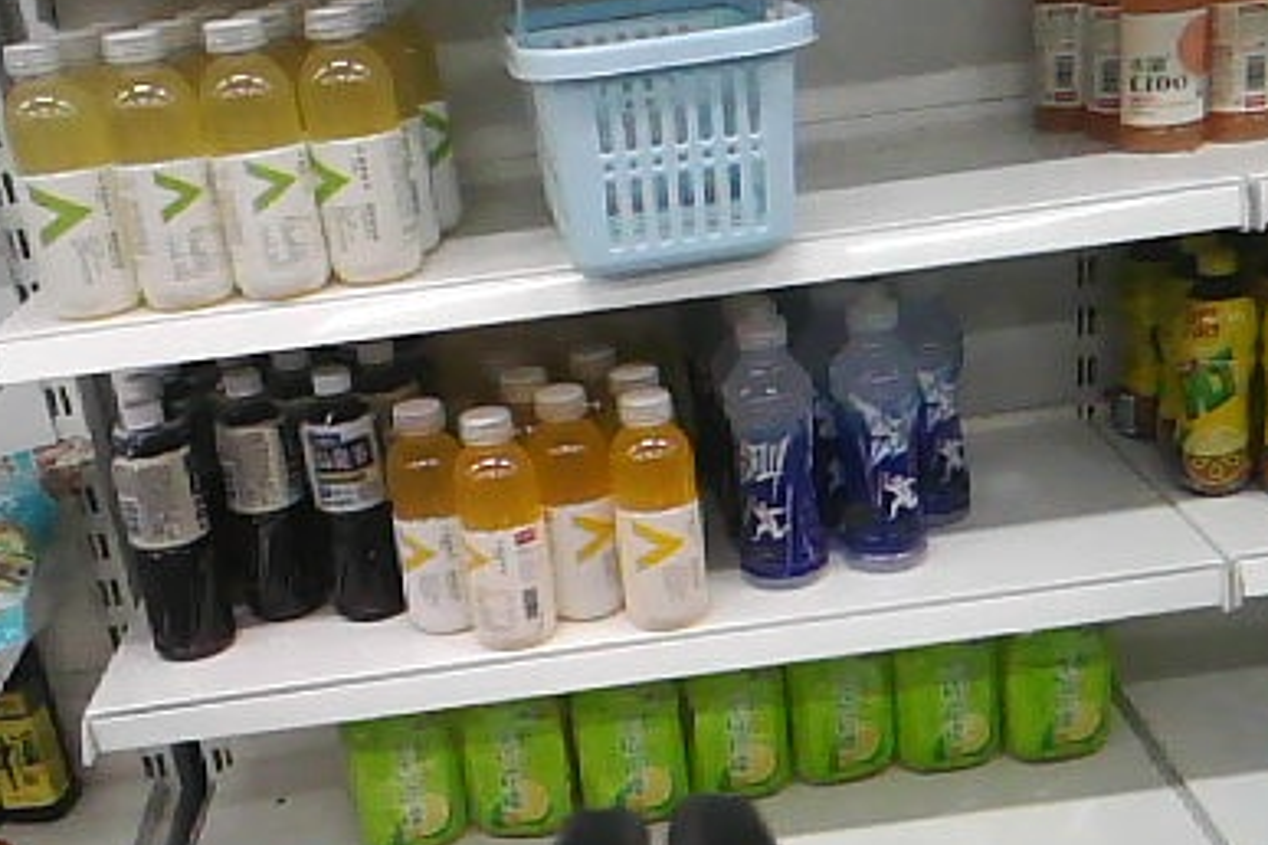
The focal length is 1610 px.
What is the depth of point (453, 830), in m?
1.458
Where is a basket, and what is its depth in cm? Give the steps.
Position in the image: (663, 112)
Opposite edges: (534, 122), (793, 80)
Apparent span = √((793 − 534)² + (122 − 80)²) = 262 px
Physical span ≈ 17.0 cm
Distance = focal length × physical span / apparent span = 1610 × 17.0 / 262 = 104.5 cm
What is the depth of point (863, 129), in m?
1.444
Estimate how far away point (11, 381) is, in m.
1.116
